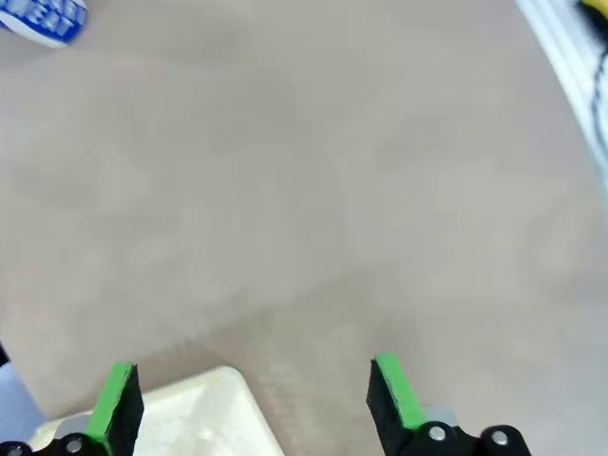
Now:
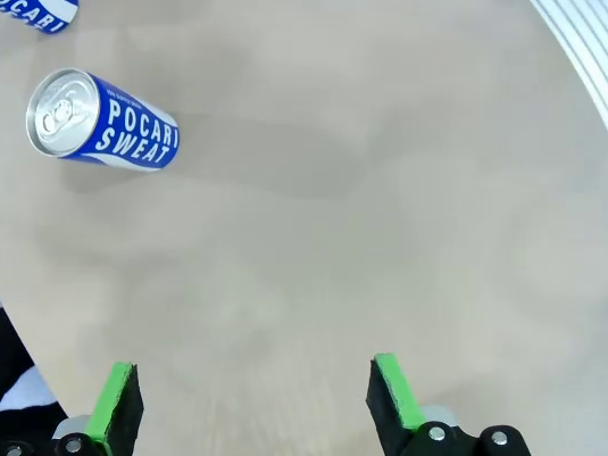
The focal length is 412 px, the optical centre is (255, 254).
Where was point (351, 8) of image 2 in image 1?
out of view
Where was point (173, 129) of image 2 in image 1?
[79, 7]
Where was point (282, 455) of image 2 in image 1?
[160, 338]
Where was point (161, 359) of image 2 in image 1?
[52, 228]
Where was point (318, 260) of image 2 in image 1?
[199, 126]
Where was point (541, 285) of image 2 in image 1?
[447, 174]
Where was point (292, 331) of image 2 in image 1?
[171, 198]
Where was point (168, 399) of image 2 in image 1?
[57, 271]
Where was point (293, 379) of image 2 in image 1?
[171, 250]
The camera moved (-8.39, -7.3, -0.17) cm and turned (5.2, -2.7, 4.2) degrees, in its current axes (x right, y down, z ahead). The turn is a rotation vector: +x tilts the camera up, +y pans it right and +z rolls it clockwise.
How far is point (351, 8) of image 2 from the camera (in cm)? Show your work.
In image 1: out of view, so can't triangulate
Estimated depth: about 28.8 cm
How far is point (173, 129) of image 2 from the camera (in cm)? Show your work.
In image 1: (79, 7)
Lens distortion: too large to triangulate
Estimated depth: about 31.2 cm
